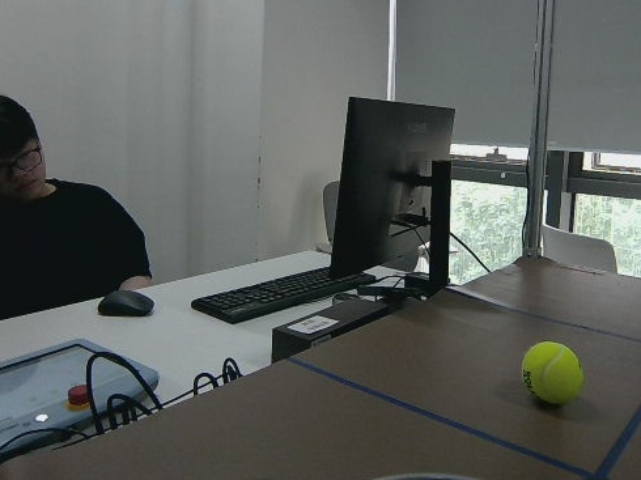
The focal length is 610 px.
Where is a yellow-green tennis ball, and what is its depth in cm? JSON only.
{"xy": [554, 376], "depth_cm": 67.8}
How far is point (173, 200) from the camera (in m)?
2.602
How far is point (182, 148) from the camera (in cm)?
260.1
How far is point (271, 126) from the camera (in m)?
2.478
